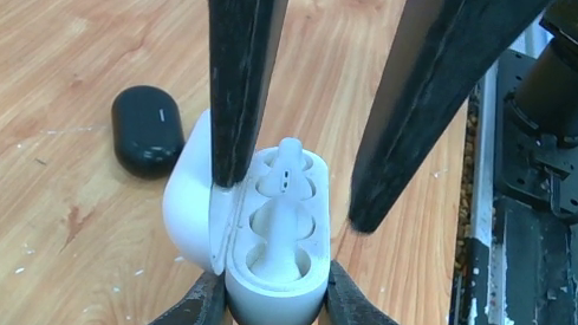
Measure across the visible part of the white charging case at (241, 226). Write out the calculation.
True size ≈ 4.0 cm
Endpoints: (163, 201), (330, 255)
Size in the image = √((330 - 163)² + (255 - 201)²) = 176 px
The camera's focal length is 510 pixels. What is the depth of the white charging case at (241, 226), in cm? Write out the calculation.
Depth = focal length · true size / size in the image = 510 · 4.0 / 176 = 11.6 cm
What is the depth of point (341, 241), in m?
0.295
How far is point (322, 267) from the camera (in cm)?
11.6
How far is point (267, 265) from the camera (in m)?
0.113
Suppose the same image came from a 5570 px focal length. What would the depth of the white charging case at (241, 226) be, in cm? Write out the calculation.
Depth = focal length · true size / size in the image = 5570 · 4.0 / 176 = 126.6 cm
